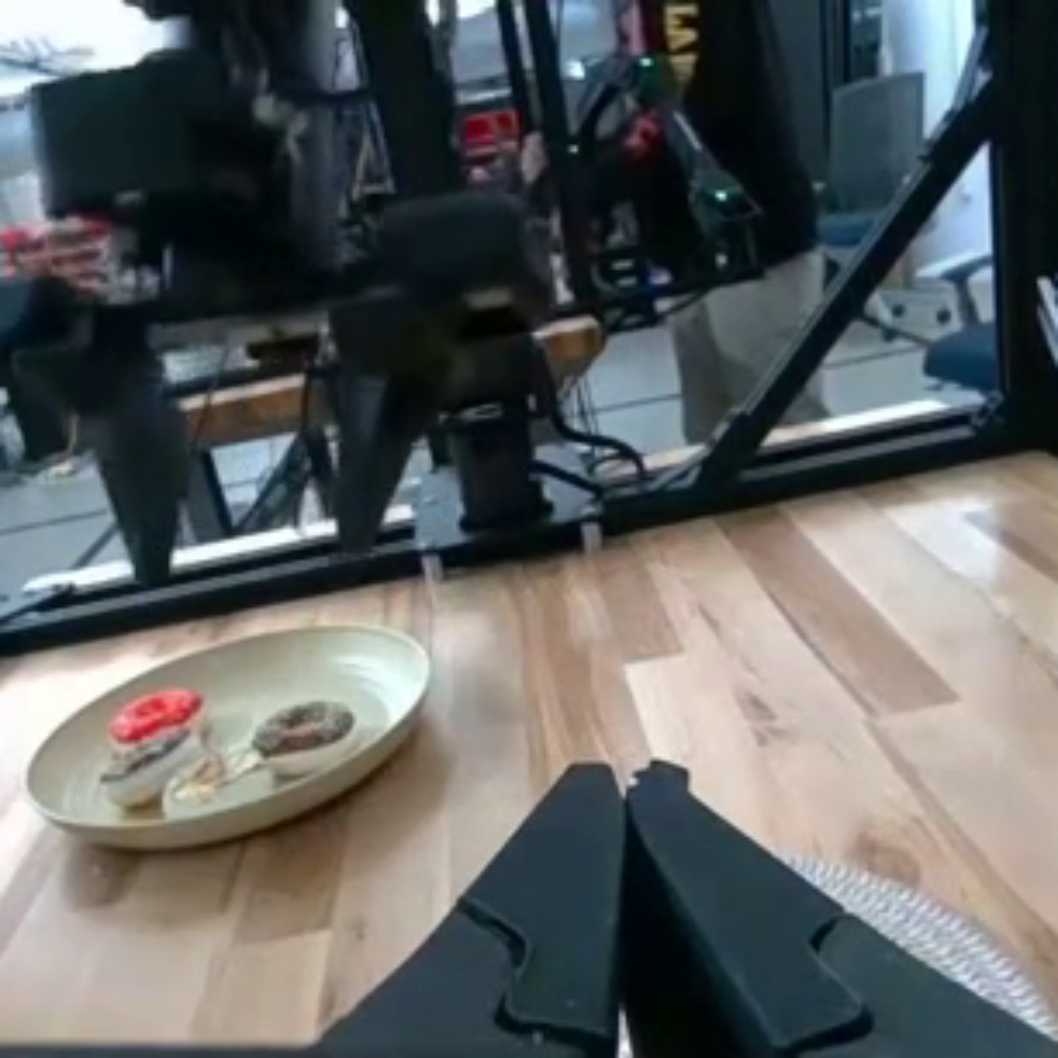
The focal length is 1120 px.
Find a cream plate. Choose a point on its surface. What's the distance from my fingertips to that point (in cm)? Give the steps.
Where the fingertips would meet: at (635, 828), depth ≈ 11.0 cm
Cream plate: at (319, 662), depth ≈ 64.1 cm
Forward = object depth - fingertip depth = 64.1 - 11.0 = 53.1 cm
Right of the fingertips ≈ -13.1 cm
Down from the fingertips ≈ -0.2 cm
Total distance = √(forward² + right² + down²) = √(53.1² + (-13.1)² + (-0.2)²) = 54.7 cm
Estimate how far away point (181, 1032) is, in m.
0.376
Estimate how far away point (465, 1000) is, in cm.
6.3
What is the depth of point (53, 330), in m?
0.339
